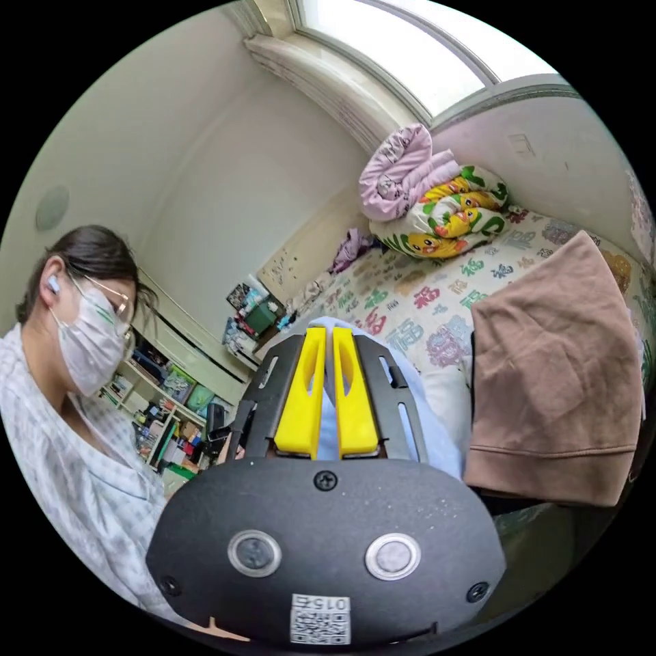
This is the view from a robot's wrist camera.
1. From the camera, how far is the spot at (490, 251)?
0.75 m
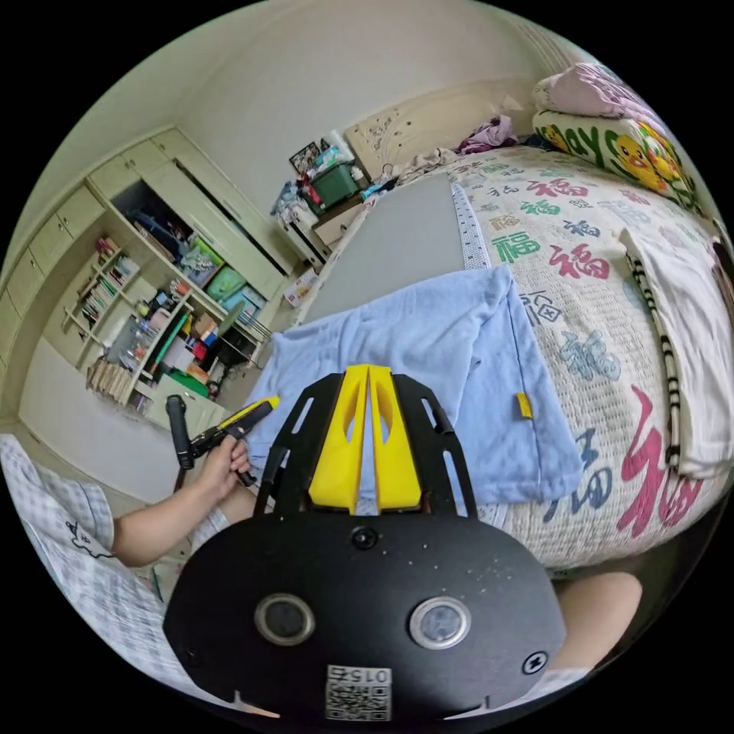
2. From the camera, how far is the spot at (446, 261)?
0.50 m
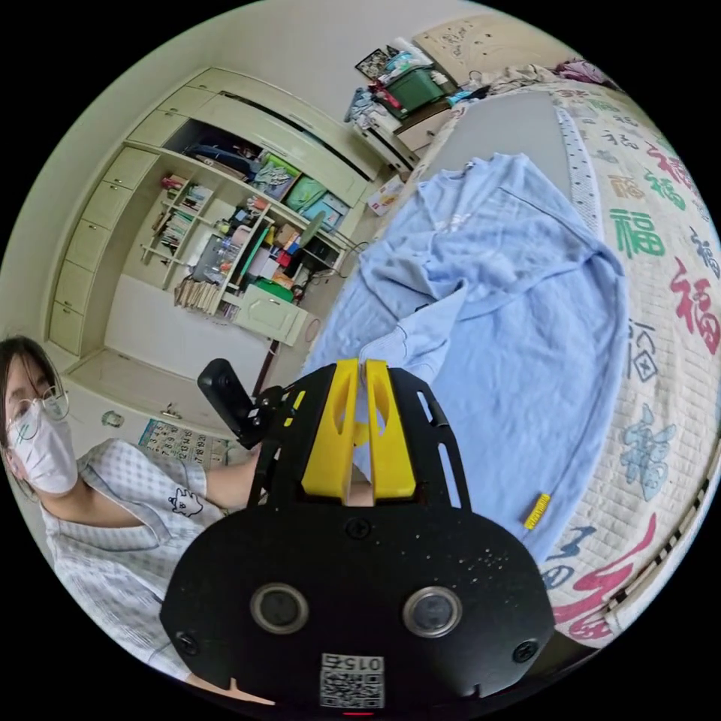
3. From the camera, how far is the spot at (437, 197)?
0.51 m
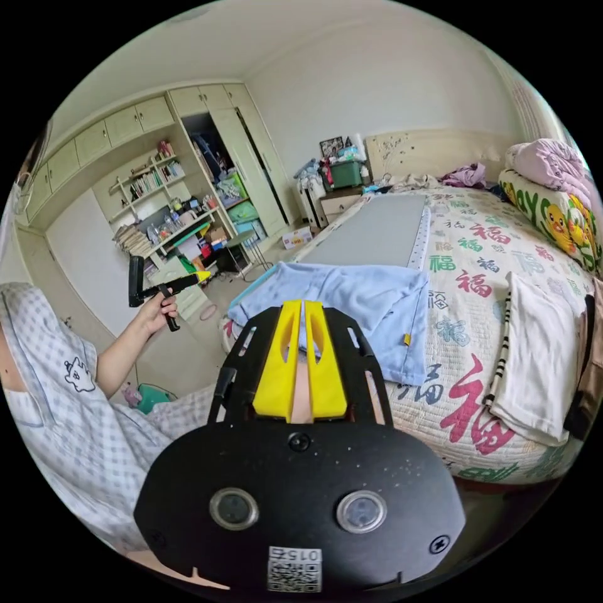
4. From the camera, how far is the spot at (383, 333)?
0.45 m
